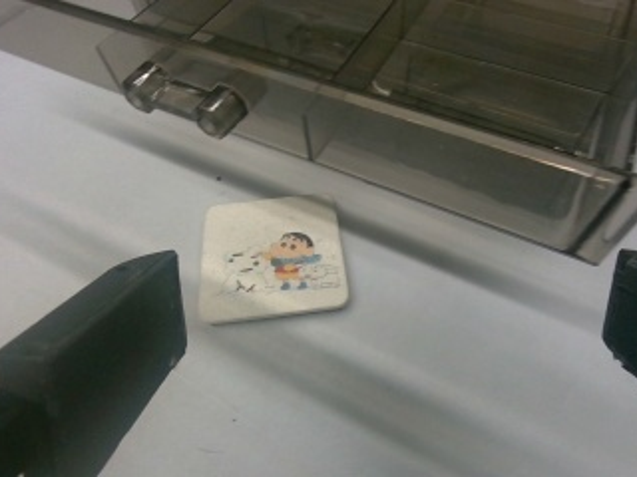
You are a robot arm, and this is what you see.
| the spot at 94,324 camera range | 6.4 cm |
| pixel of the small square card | 273,259 |
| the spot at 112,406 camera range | 6.9 cm |
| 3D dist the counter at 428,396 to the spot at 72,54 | 16.3 cm |
